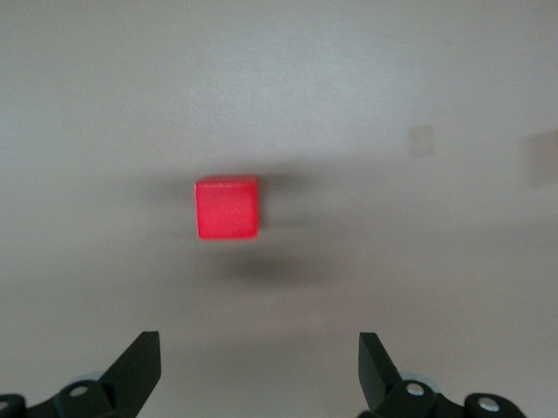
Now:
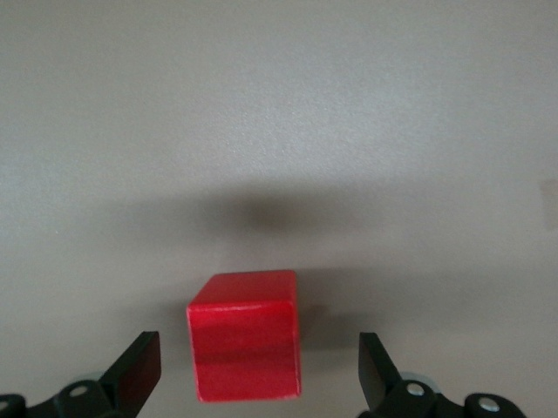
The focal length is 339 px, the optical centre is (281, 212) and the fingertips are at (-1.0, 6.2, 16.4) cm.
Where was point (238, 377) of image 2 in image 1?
[222, 223]
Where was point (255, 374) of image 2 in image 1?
[231, 222]
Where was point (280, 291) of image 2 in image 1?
[248, 180]
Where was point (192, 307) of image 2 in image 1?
[196, 184]
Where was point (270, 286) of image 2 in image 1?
[243, 179]
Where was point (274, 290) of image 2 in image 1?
[245, 180]
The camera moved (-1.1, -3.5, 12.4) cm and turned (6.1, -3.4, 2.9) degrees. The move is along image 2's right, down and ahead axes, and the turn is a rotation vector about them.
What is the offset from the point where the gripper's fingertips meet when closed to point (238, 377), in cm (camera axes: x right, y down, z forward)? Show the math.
In image 1: (222, 223)
Lens distortion: small
Without the rotation = (222, 223) rotated by (-6.1, 3.4, -2.9) degrees = (244, 262)
Parallax in y = 262 - 377 = -115 px
Pixels from centre = 262 - 212 = 50 px
Depth = (focal length * move down - pixels from centre * move ahead) / parallax = (339 * (-3.5) - 50 * 12.4) / (-115) = (-1186.5 - 620) / (-115) = -1806.5 / (-115) = 15.7 cm
Right of the camera = (x - centre x) * depth / focal length = (238 - 281) * 15.7 / 339 = -2.0 cm
Down from the camera = (y - centre y) * depth / focal length = (377 - 212) * 15.7 / 339 = 7.6 cm
Offset = (right, down, depth) - fingertips = (-2.0, 7.6, 15.7) - (-1.0, 6.2, 16.4) = (-1.0, 1.4, -0.7) cm
If I closed now, would that point be between the fingertips? maybe
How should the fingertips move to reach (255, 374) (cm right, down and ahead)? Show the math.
In image 1: (231, 222)
Lens distortion: small
Without the rotation = (231, 222) rotated by (-6.1, 3.4, -2.9) degrees = (253, 260)
Parallax in y = 260 - 374 = -114 px
Pixels from centre = 260 - 212 = 48 px
Depth = (focal length * move down - pixels from centre * move ahead) / parallax = (339 * (-3.5) - 48 * 12.4) / (-114) = (-1186.5 - 595.2) / (-114) = -1781.7 / (-114) = 15.6 cm
Right of the camera = (x - centre x) * depth / focal length = (255 - 281) * 15.6 / 339 = -1.2 cm
Down from the camera = (y - centre y) * depth / focal length = (374 - 212) * 15.6 / 339 = 7.5 cm
Offset = (right, down, depth) - fingertips = (-1.2, 7.5, 15.6) - (-1.0, 6.2, 16.4) = (-0.2, 1.3, -0.8) cm
If I closed now, would that point be between the fingertips? maybe
